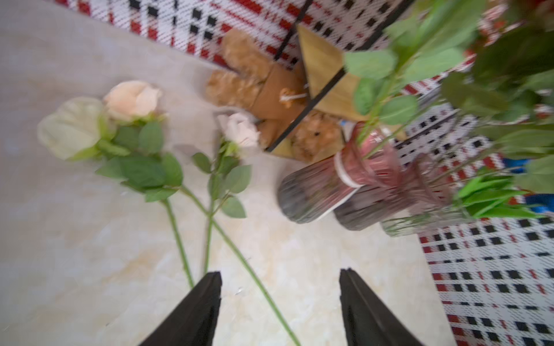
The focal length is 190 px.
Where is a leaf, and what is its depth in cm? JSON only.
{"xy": [237, 180], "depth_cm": 36.1}
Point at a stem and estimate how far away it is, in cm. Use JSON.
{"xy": [185, 190], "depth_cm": 32.7}
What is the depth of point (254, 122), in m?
0.47
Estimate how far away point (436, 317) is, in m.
0.53
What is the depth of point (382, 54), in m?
0.18
